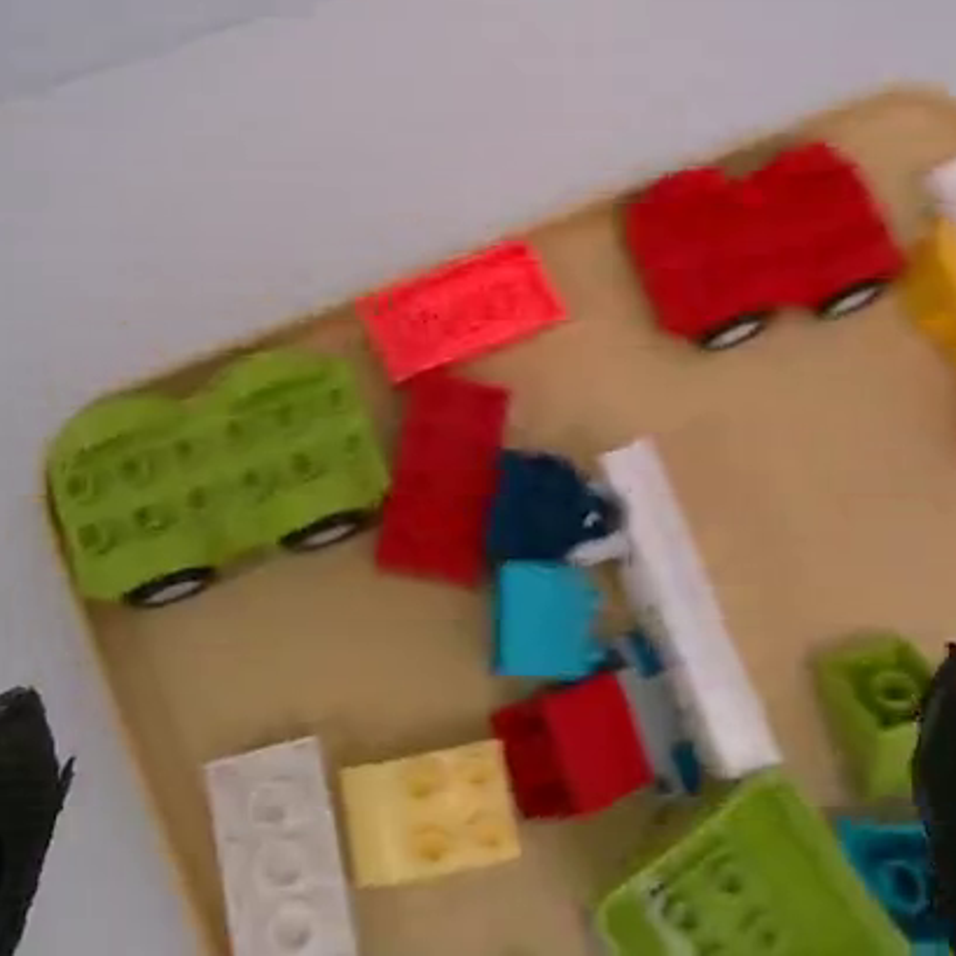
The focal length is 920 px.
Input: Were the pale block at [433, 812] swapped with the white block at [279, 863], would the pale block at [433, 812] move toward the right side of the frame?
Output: no
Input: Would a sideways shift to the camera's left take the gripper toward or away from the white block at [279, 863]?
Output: toward
